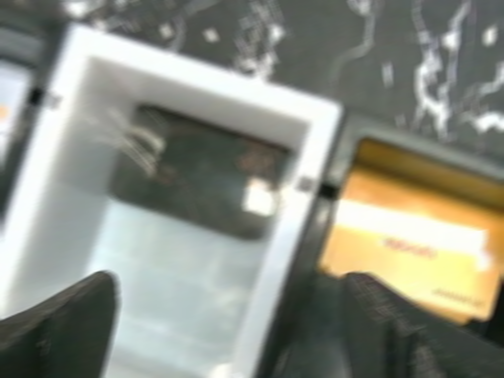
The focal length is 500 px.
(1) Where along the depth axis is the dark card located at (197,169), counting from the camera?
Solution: 28.0 cm
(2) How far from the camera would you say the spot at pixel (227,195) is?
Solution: 27.8 cm
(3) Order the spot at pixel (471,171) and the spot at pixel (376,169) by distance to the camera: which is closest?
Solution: the spot at pixel (471,171)
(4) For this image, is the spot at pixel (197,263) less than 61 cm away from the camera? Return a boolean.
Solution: true
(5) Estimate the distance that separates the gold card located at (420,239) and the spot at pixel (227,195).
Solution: 10.4 cm
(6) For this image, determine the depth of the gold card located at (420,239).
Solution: 25.0 cm
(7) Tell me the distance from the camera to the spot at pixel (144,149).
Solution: 28.5 cm
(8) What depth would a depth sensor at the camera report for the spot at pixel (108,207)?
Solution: 28.6 cm
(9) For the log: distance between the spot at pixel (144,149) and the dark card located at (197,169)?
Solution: 3.3 cm
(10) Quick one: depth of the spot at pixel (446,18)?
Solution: 28.3 cm
